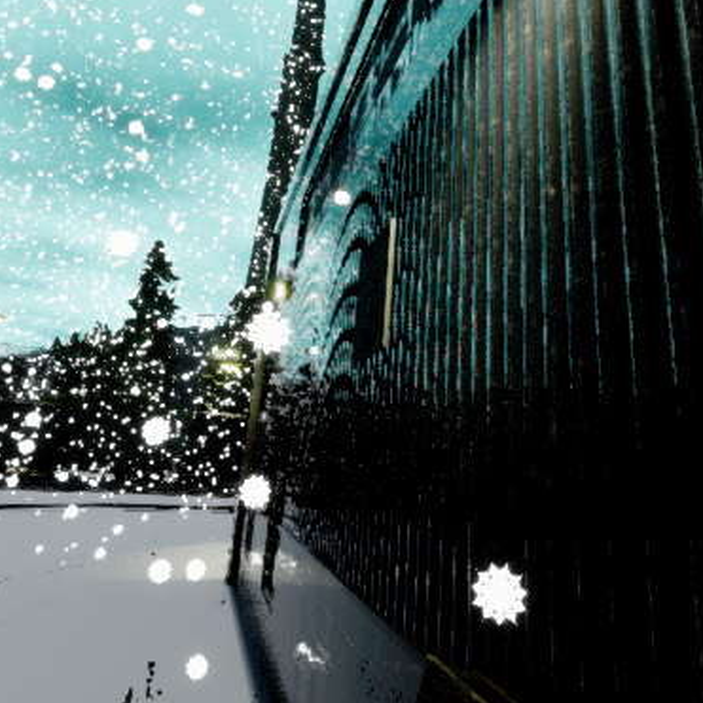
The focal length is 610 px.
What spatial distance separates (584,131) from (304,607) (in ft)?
17.7

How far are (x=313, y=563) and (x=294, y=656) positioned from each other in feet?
3.40

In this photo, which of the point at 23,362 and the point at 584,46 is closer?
the point at 584,46

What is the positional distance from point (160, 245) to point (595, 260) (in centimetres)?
5439

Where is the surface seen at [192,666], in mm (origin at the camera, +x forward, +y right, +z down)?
(5234, -1238, 2385)

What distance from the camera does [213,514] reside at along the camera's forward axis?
99.8 feet

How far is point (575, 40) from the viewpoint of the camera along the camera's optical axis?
2.25m

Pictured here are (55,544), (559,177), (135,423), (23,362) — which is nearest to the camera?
(559,177)

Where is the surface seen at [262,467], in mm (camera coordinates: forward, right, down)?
(11656, -1622, 2001)

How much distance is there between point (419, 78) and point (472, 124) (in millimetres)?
1388

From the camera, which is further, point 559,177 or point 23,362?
point 23,362

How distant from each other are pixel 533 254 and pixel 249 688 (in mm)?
7149

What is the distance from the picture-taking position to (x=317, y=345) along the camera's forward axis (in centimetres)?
741

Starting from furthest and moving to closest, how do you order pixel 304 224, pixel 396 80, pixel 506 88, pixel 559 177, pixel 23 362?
pixel 23 362 > pixel 304 224 > pixel 396 80 > pixel 506 88 > pixel 559 177

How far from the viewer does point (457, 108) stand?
3485mm

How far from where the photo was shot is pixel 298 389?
8.48 meters

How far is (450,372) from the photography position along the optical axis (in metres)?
3.24

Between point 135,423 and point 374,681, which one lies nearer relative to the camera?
point 374,681

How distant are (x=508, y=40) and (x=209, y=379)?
48.8 metres

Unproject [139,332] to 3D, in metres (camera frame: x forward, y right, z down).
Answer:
(51.63, -17.82, -1.99)

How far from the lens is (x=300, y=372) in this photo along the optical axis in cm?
850

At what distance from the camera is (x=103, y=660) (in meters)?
8.43

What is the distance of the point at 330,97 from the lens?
8.64 metres
